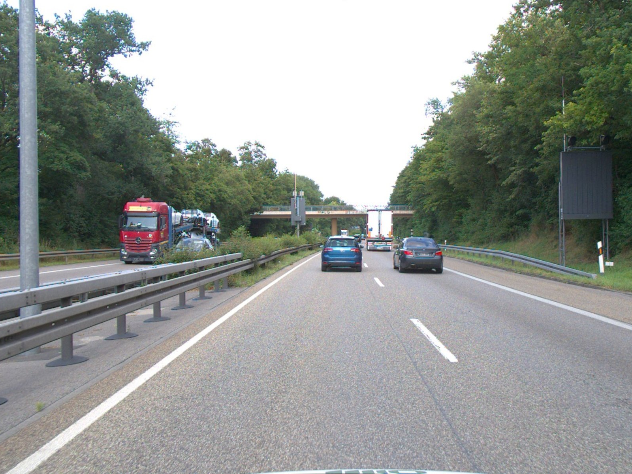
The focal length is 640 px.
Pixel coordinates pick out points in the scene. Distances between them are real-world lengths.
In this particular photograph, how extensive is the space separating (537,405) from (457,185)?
2073 inches

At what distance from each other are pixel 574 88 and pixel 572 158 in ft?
12.8

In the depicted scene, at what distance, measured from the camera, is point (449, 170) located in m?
56.9

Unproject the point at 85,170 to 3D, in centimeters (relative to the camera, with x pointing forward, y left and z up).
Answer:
(4239, 1504, 414)

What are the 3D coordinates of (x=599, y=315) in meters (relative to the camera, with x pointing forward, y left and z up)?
(12.88, -5.82, -1.53)

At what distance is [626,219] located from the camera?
24.6m

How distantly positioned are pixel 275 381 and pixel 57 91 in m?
36.7

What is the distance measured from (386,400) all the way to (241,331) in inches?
187

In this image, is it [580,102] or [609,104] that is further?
[580,102]

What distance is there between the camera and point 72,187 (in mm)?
45412

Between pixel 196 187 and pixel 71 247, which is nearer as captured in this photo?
pixel 71 247

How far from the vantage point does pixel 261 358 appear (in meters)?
8.25

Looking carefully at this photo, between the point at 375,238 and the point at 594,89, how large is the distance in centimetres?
3950

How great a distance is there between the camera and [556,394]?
20.7 ft

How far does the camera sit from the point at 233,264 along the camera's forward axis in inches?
810

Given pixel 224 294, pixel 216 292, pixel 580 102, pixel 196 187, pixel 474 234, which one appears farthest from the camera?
pixel 196 187

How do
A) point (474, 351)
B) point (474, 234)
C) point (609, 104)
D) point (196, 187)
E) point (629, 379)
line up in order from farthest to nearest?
point (196, 187) > point (474, 234) > point (609, 104) > point (474, 351) > point (629, 379)

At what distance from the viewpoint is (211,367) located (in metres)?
7.67

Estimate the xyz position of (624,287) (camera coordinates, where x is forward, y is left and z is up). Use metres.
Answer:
(18.24, -8.98, -1.40)

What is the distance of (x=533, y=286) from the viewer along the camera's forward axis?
67.5ft

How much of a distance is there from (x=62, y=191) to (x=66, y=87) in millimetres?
7595

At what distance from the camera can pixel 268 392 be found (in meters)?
6.48
